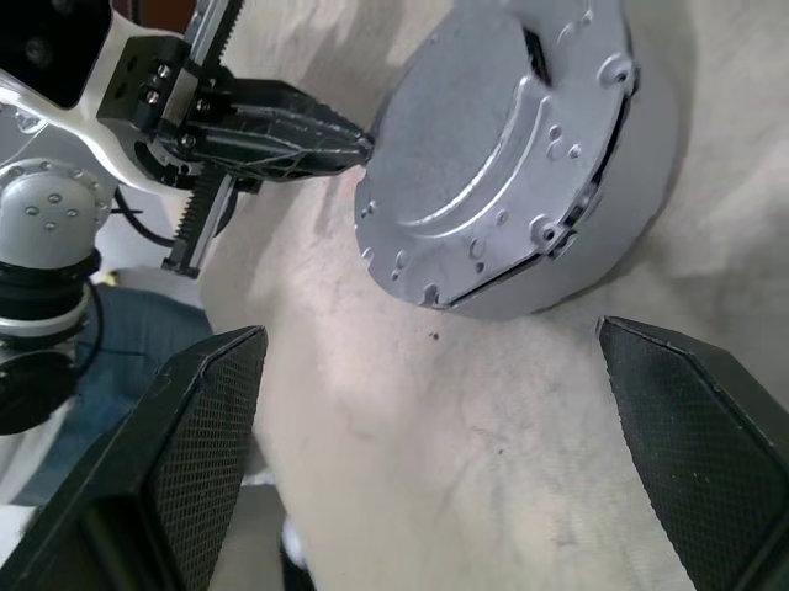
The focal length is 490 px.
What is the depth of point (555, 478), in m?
0.13
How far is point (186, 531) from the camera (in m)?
0.06
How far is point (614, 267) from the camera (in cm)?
12.3
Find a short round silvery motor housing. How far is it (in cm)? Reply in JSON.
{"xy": [522, 165], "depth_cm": 11.0}
